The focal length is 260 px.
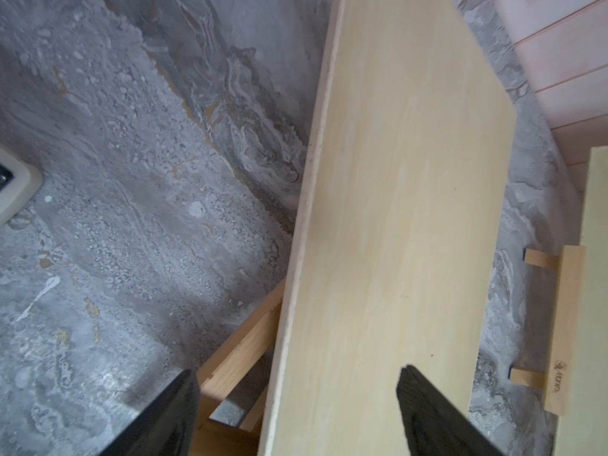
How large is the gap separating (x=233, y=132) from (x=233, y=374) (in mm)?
147

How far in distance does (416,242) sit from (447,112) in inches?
3.98

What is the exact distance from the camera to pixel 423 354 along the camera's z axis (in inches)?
8.39

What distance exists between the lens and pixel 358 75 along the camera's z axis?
143mm

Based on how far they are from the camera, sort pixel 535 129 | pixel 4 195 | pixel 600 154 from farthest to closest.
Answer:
pixel 535 129
pixel 600 154
pixel 4 195

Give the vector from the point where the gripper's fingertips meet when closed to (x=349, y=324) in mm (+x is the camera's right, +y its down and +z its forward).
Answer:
(28, 2, 58)

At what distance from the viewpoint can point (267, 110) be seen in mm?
192

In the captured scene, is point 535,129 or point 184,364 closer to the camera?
point 184,364

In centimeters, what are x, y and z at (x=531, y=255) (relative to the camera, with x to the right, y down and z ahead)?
(30.4, 3.4, 34.8)

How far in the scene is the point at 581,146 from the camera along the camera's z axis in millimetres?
400

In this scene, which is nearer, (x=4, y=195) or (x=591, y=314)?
(x=4, y=195)

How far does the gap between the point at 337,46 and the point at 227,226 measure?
0.400 ft

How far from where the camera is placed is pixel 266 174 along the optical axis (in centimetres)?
19.3

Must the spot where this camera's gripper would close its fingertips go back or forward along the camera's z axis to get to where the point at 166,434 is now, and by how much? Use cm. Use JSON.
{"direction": "back", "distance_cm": 2.4}

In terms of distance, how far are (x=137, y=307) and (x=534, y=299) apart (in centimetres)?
48.9

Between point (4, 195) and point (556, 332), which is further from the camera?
point (556, 332)

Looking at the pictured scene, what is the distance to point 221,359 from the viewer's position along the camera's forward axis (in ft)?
0.471

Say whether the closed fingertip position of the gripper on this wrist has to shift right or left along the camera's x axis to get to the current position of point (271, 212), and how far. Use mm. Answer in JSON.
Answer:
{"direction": "left", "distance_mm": 24}

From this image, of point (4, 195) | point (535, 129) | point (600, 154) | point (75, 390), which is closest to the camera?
point (4, 195)

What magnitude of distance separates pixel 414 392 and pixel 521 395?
1.433 feet

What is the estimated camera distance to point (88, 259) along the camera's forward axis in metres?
0.147

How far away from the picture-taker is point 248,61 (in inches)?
7.25

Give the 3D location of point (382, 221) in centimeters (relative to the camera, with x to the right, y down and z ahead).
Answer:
(5.0, -0.4, 16.6)

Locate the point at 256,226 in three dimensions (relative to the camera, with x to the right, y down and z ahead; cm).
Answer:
(-3.6, -0.1, 19.1)

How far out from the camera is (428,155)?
0.195 meters

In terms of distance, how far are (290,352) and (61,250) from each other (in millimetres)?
140

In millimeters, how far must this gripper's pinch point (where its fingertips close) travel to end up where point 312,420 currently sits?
65
